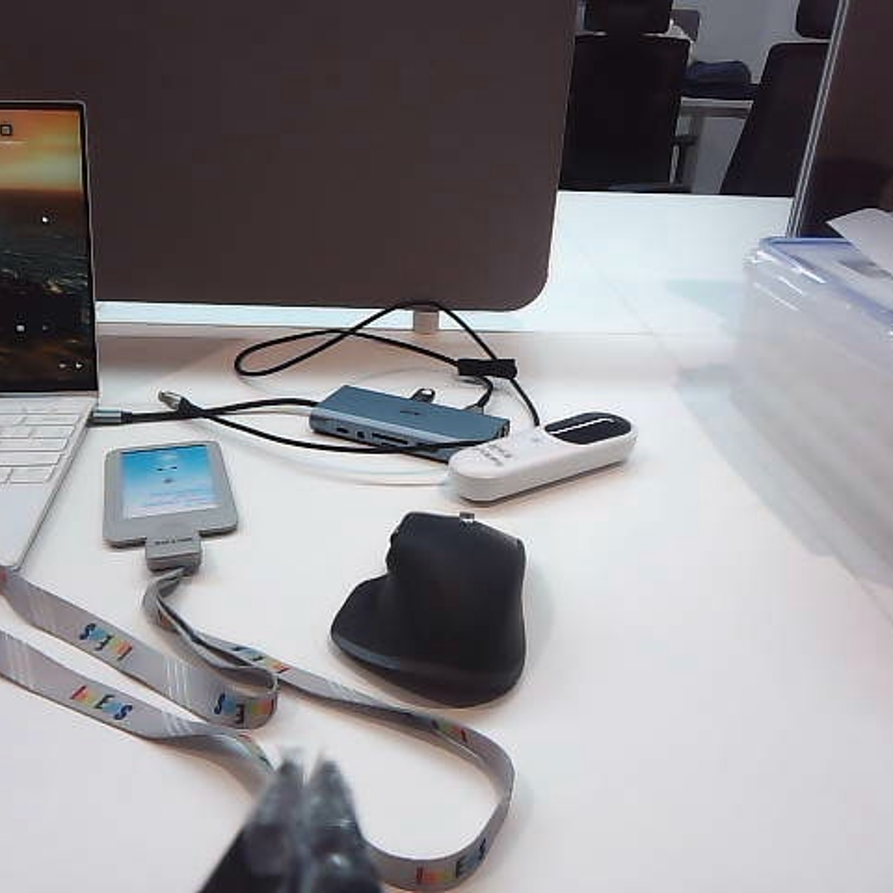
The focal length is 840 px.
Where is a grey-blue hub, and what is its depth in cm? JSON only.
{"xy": [406, 421], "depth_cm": 53.7}
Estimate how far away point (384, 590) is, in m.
0.36
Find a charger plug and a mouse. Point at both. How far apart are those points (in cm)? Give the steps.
Charger plug: at (170, 399), depth: about 58.1 cm
Mouse: at (436, 603), depth: about 34.2 cm
Difference in the image plane: about 19.2 cm
Depth difference = 58.1 - 34.2 = 23.9 cm
Total distance = sqrt(difference in the image plane^2 + depth difference^2) = sqrt(19.2^2 + 23.9^2) = 30.7 cm
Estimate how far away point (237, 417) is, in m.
0.57
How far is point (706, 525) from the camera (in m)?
0.46
